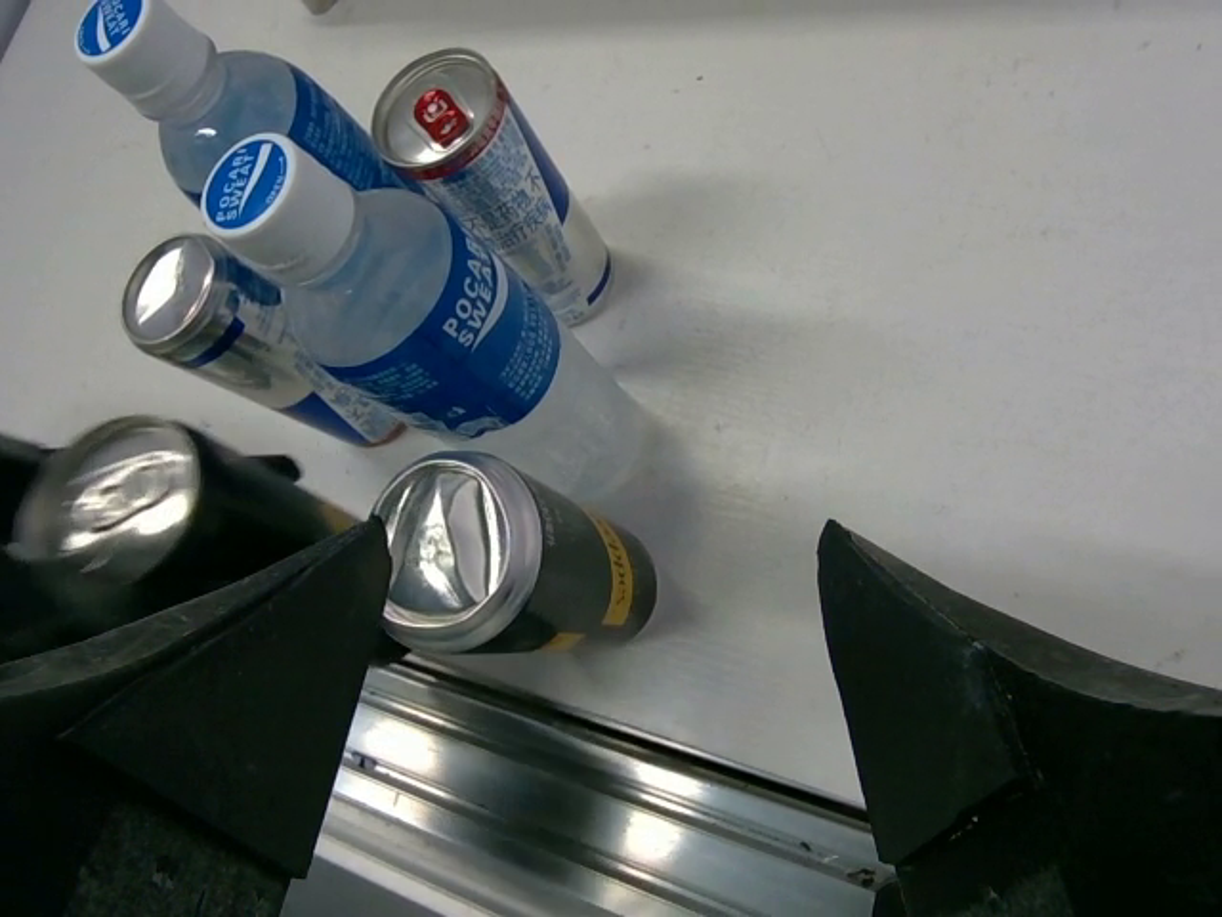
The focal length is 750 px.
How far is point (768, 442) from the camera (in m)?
0.334
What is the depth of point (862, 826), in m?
0.283
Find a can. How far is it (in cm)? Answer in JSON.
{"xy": [451, 128], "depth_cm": 26.6}
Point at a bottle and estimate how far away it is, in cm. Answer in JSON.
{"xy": [401, 304], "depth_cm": 20.4}
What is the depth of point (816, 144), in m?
0.367
